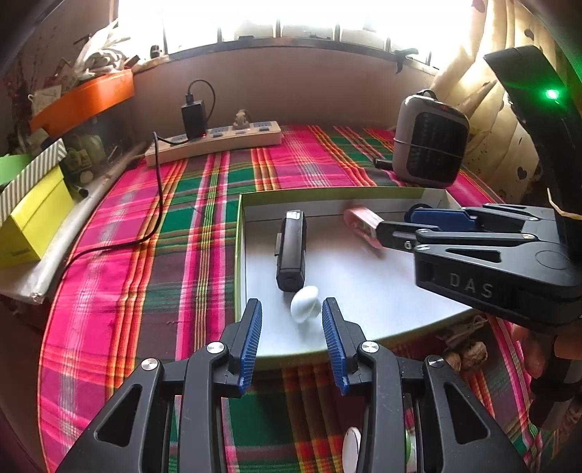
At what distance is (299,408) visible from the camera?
0.114m

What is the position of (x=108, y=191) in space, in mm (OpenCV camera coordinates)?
(-324, -100, 294)

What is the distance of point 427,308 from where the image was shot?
0.157 m

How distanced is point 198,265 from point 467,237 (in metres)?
0.197

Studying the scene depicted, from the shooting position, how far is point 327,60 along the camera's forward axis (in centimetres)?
38.4

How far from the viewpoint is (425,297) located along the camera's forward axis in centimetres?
16.5

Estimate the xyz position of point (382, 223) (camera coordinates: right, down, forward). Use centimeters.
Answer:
(6.5, -1.7, 14.8)

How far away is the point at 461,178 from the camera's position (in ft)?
1.104

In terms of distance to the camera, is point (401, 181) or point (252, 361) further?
point (401, 181)

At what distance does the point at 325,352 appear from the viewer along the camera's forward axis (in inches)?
4.26

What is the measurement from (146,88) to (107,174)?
241 millimetres

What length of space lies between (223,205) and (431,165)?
287 millimetres

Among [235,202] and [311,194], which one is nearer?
[311,194]

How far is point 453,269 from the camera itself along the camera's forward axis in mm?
67

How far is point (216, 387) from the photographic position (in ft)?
0.208

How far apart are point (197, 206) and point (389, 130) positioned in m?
0.516

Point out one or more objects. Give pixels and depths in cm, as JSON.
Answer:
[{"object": "beige power strip", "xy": [215, 144], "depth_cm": 34.1}, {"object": "grey fan heater", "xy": [429, 146], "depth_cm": 24.1}, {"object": "shallow green-rimmed box", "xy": [238, 233], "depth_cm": 16.7}]

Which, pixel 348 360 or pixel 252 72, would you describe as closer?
pixel 348 360
